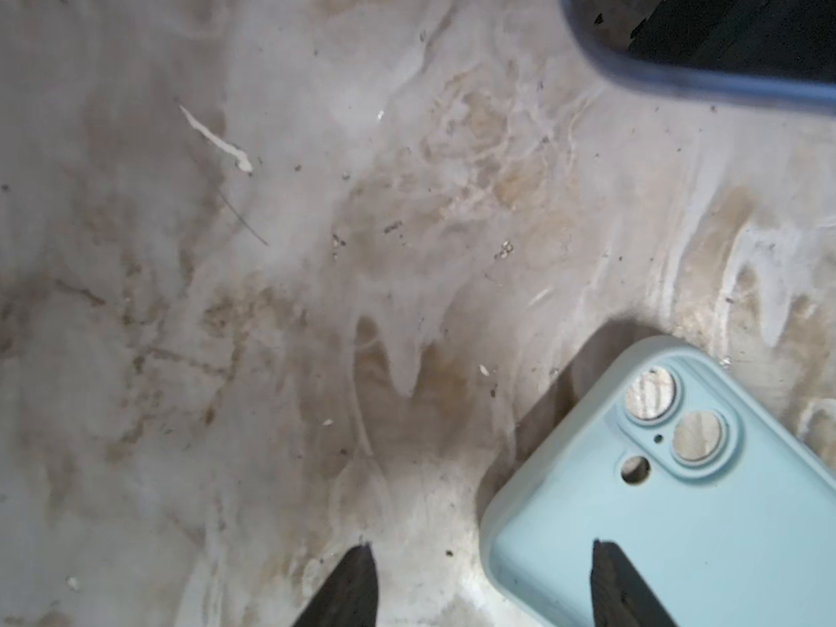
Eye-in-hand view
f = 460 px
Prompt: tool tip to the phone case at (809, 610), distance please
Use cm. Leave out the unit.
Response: 10.8

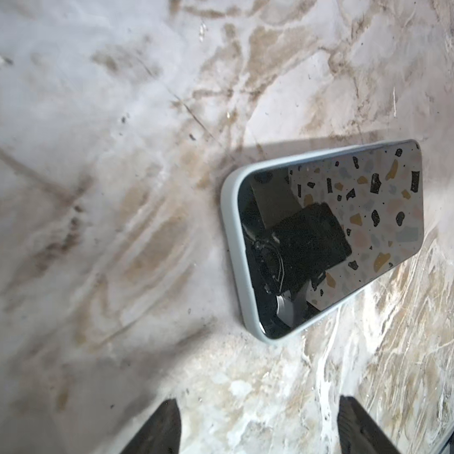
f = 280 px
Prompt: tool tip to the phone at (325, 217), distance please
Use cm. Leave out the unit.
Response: 8.7

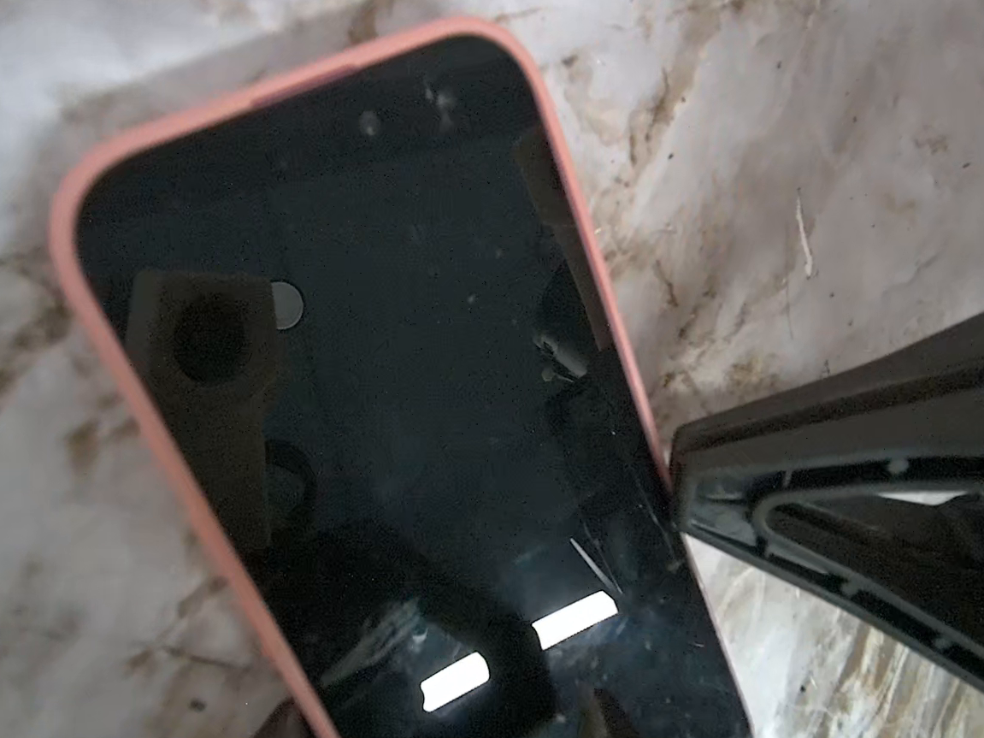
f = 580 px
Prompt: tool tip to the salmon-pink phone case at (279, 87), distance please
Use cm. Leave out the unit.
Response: 9.6

